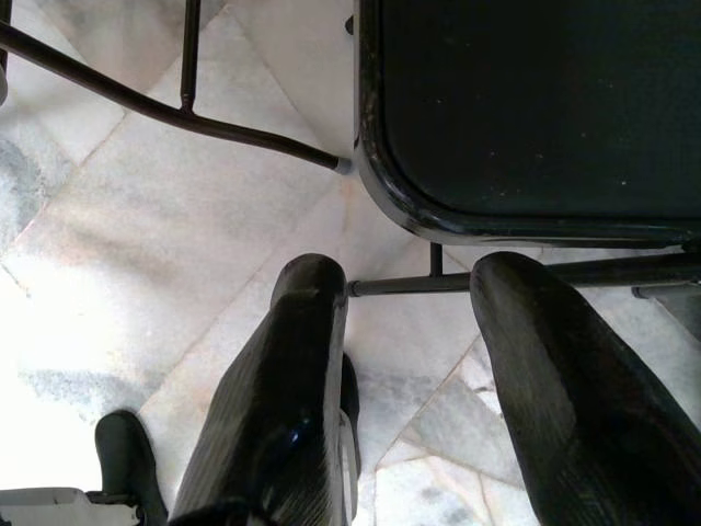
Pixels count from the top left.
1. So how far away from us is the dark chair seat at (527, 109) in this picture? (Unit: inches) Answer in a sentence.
Relative to the camera, the dark chair seat at (527, 109) sits at a depth of 10.6 inches.
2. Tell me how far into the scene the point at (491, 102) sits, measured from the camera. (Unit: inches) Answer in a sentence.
Along the camera's viewing axis, the point at (491, 102) is 10.6 inches out.
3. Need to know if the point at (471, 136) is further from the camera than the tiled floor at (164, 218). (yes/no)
no
